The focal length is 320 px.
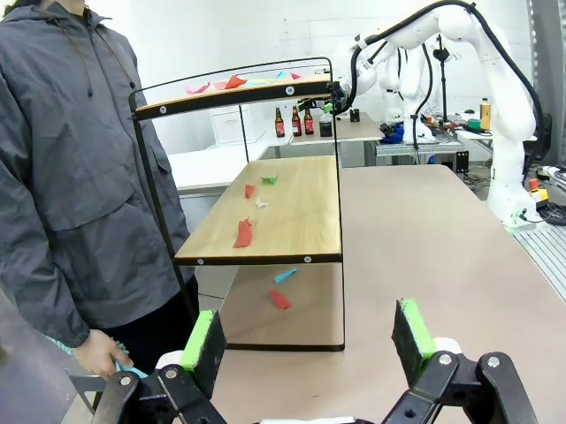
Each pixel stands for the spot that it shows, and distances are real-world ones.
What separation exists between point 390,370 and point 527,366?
19.8 centimetres

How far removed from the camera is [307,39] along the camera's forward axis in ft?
10.08

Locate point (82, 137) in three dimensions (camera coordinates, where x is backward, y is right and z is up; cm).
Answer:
(-45.5, -34.5, 13.5)

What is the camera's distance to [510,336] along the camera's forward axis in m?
0.36

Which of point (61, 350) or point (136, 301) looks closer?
point (136, 301)

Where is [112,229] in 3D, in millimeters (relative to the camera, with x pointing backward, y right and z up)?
(-518, -312, -21)

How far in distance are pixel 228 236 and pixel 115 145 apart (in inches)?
11.79

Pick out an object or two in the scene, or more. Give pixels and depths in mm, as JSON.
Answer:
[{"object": "shelf", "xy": [292, 212], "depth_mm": 447}]

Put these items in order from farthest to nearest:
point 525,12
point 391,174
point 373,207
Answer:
point 525,12 → point 391,174 → point 373,207

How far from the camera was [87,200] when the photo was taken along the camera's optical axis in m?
0.48

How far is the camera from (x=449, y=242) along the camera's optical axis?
60.8cm

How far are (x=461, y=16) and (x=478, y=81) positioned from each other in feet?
10.67

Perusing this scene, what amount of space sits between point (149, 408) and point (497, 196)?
108.3cm

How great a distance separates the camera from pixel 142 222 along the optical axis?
56.8 centimetres

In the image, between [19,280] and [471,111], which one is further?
[471,111]

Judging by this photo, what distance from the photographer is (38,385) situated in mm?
1135

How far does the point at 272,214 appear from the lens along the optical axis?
450 millimetres

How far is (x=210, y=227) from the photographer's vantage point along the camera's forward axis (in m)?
0.43
